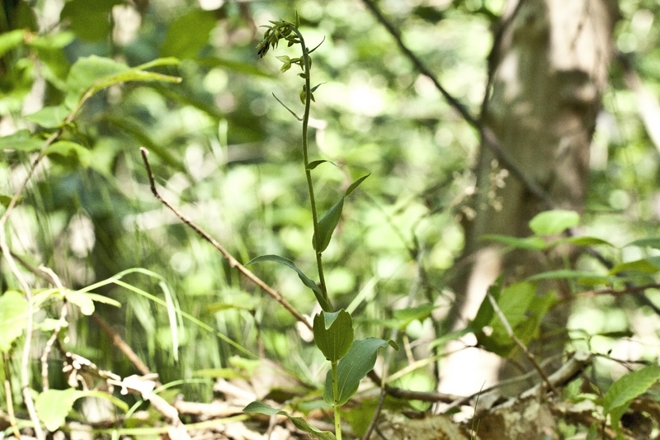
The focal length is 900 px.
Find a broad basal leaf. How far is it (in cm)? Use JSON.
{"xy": [353, 369], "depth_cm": 72.9}
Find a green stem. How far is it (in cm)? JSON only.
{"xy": [307, 170], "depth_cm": 69.4}
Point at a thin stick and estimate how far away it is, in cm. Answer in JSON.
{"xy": [220, 248], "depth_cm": 80.5}
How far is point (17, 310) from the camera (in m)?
0.835
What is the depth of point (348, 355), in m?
0.742
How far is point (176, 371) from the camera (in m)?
1.049
